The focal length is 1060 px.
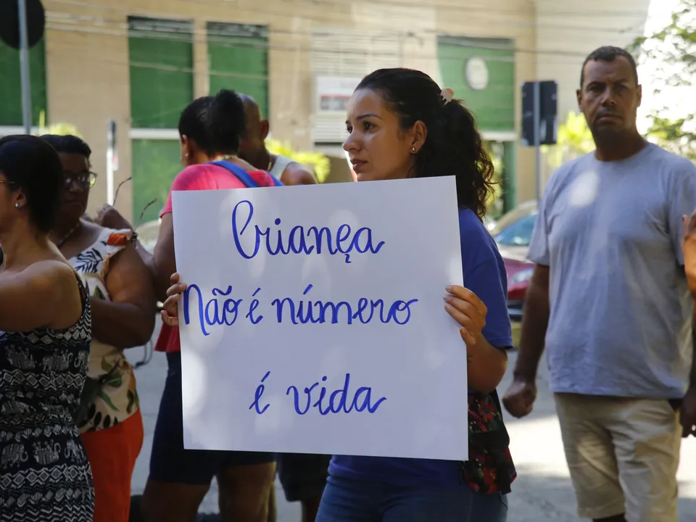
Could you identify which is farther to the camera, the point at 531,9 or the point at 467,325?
the point at 531,9

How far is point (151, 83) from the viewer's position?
29044 mm

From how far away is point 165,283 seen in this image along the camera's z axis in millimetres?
3459

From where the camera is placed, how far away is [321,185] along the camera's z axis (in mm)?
2361

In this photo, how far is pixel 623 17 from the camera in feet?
109

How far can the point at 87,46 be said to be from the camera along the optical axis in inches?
1090

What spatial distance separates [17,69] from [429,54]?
12676mm

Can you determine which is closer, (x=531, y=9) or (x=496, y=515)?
(x=496, y=515)

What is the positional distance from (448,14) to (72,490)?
104 ft

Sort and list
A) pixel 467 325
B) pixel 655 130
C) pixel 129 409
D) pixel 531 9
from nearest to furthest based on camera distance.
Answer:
pixel 467 325 → pixel 129 409 → pixel 655 130 → pixel 531 9

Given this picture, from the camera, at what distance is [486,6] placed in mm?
33859

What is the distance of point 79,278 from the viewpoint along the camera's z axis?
2849 mm

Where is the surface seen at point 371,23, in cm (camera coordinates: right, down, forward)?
(71, -718, 3216)

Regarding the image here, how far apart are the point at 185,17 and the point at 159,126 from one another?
3092 mm

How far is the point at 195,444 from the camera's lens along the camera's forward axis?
2483 millimetres

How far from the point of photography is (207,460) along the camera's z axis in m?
3.86

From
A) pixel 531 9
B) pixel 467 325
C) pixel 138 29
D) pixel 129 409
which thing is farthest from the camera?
pixel 531 9

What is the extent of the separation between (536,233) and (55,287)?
2071 mm

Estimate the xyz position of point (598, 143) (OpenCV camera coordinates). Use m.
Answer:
(0.92, -0.43, 3.90)

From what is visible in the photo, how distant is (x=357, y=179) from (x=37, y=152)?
92cm

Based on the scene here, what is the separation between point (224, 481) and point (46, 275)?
1.73 meters

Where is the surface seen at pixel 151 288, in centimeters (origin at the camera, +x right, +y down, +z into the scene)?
(-63, 9, 338)

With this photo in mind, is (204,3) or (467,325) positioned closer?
(467,325)
